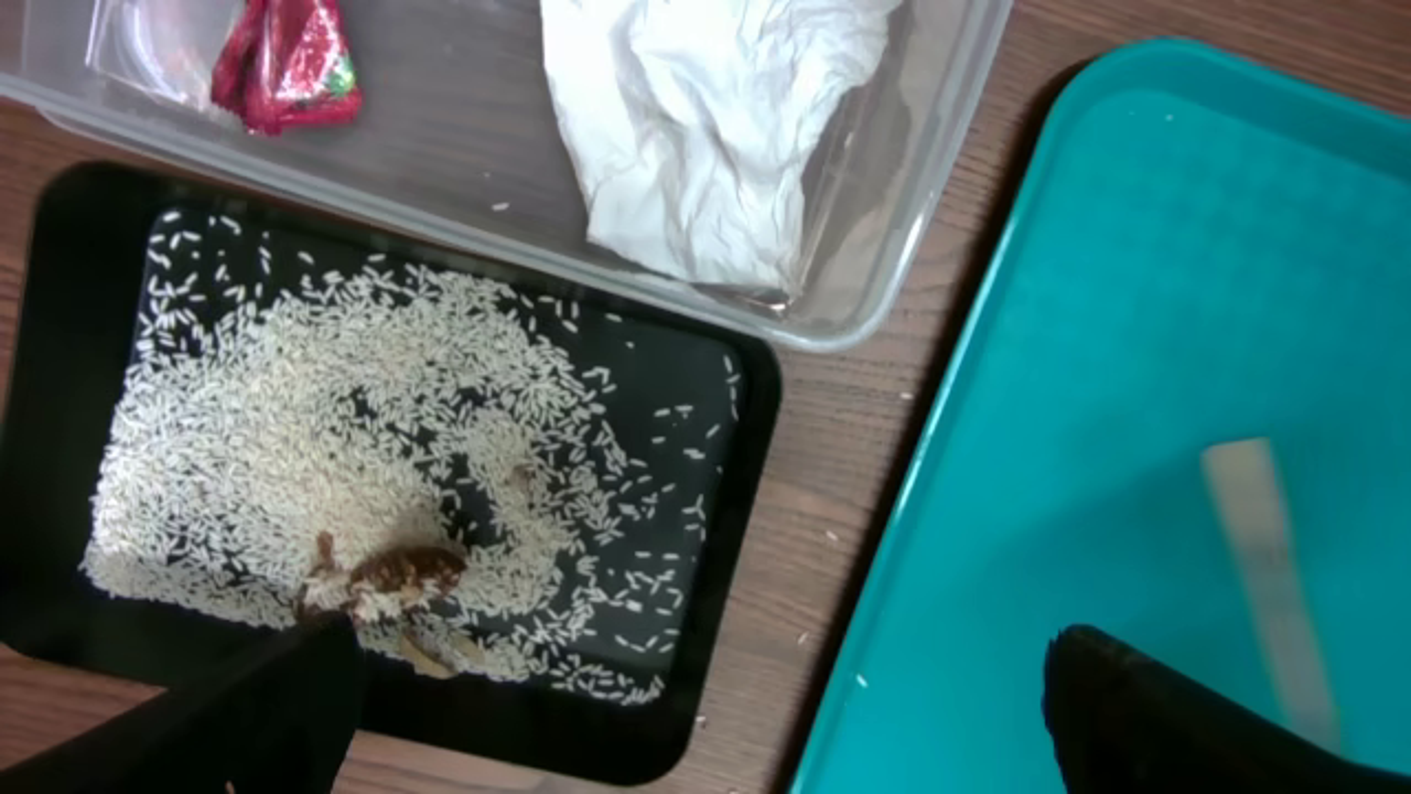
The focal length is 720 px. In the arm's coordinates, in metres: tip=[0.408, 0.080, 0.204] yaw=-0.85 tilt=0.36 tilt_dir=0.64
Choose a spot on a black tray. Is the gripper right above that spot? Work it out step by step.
Black tray: at (521, 724)
Spot straight below the gripper: (690, 432)
Gap right in the picture ≈ -0.074 m
Gap up in the picture ≈ -0.131 m
Picture right, in the arm's axes = (cos(yaw), sin(yaw)) = (cos(-0.85), sin(-0.85)) = (0.660, -0.751)
Picture up, in the arm's axes = (-sin(yaw), cos(yaw)) = (0.751, 0.660)
Move = gap right * picture right + gap up * picture up = -0.074 * (0.660, -0.751) + (-0.131) * (0.751, 0.660) = (-0.147, -0.031) m
New position = tip + move = (0.408, 0.080) + (-0.147, -0.031) = (0.261, 0.049) m
Distance to move = sqrt((-0.147)^2 + (-0.031)^2) = 0.150 m
Lined up (within 0.02 m)? 0.150 >= 0.02, so no
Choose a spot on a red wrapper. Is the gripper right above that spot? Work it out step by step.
Red wrapper: at (287, 78)
Spot straight below the gripper: (690, 432)
Gap right in the picture ≈ -0.149 m
Gap up in the picture ≈ 0.133 m
Picture right, in the arm's axes = (cos(yaw), sin(yaw)) = (cos(-0.85), sin(-0.85)) = (0.660, -0.751)
Picture up, in the arm's axes = (-sin(yaw), cos(yaw)) = (0.751, 0.660)
Move = gap right * picture right + gap up * picture up = -0.149 * (0.660, -0.751) + 0.133 * (0.751, 0.660) = (0.002, 0.200) m
New position = tip + move = (0.408, 0.080) + (0.002, 0.200) = (0.410, 0.280) m
Distance to move = sqrt(0.002^2 + 0.200^2) = 0.200 m
Lined up (within 0.02 m)? 0.200 >= 0.02, so no
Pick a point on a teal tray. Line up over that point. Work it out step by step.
Teal tray: at (1187, 323)
Spot straight below the gripper: (690, 432)
Gap right in the picture ≈ 0.211 m
Gap up in the picture ≈ 0.048 m
Picture right, in the arm's axes = (cos(yaw), sin(yaw)) = (cos(-0.85), sin(-0.85)) = (0.660, -0.751)
Picture up, in the arm's axes = (-sin(yaw), cos(yaw)) = (0.751, 0.660)
Move = gap right * picture right + gap up * picture up = 0.211 * (0.660, -0.751) + 0.048 * (0.751, 0.660) = (0.175, -0.127) m
New position = tip + move = (0.408, 0.080) + (0.175, -0.127) = (0.583, -0.047) m
Distance to move = sqrt(0.175^2 + (-0.127)^2) = 0.216 m
Lined up to begin with (within 0.02 m)? 0.216 >= 0.02, so no
